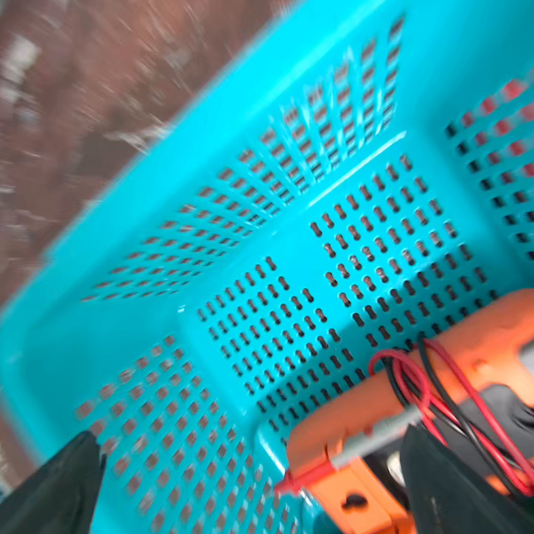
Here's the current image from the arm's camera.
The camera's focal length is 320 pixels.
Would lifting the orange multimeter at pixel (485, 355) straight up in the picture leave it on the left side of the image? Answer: no
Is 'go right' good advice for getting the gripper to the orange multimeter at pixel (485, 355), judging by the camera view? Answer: yes
